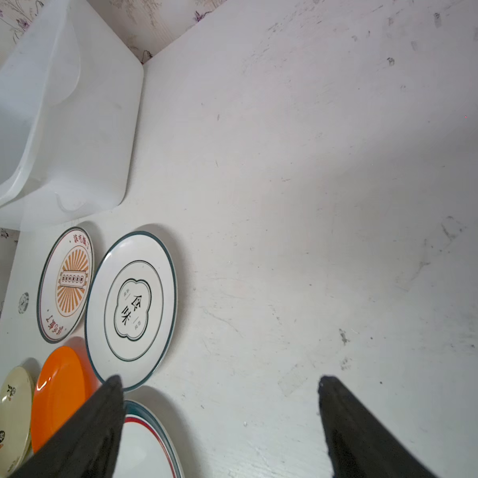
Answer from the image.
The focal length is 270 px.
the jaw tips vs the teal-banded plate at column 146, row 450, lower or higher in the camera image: higher
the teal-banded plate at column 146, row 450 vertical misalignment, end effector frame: down by 0.234 m
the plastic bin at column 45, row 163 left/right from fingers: left by 0.201 m
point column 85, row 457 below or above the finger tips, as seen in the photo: below
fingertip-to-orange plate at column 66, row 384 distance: 0.404 m
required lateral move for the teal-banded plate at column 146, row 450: left
